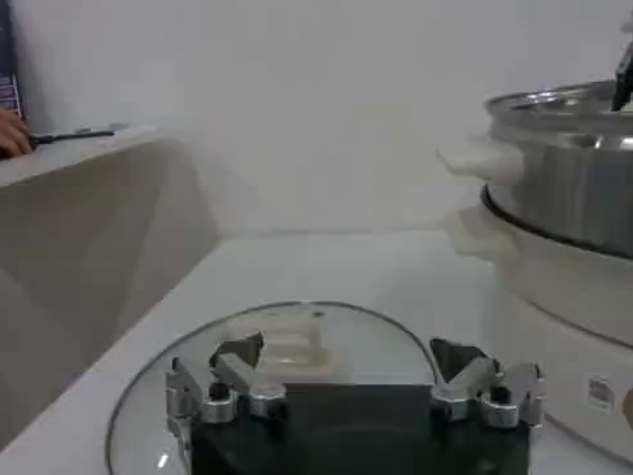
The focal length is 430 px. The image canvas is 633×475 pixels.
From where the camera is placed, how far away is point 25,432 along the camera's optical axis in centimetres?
37.0

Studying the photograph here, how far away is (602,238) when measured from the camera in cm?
22.1

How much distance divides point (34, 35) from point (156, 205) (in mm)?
343

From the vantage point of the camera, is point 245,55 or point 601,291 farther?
point 245,55

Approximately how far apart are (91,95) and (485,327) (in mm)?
734

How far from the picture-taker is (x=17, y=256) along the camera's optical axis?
0.909 meters

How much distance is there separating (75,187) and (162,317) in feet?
1.437

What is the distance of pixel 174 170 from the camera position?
77.5 cm

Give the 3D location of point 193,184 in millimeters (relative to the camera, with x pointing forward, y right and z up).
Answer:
(777, -221, 95)

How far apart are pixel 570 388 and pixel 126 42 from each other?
30.35 inches

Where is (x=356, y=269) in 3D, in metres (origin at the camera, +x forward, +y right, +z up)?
(0.604, 0.056, -0.045)

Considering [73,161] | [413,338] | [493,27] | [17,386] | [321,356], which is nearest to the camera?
[321,356]

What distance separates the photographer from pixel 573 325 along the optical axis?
0.264 m

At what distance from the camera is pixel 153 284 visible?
0.875m

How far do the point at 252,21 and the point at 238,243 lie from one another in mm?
360

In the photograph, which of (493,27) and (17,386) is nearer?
(493,27)

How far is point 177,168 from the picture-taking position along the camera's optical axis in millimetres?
772

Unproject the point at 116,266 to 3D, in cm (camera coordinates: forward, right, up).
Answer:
(87.6, -40.6, -5.9)

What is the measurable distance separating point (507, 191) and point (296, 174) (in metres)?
0.483

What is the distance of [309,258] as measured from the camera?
0.654 meters

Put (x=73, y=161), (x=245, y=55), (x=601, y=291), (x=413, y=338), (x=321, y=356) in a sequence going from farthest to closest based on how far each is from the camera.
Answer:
(x=245, y=55)
(x=73, y=161)
(x=413, y=338)
(x=321, y=356)
(x=601, y=291)

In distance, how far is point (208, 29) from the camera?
67.5 centimetres
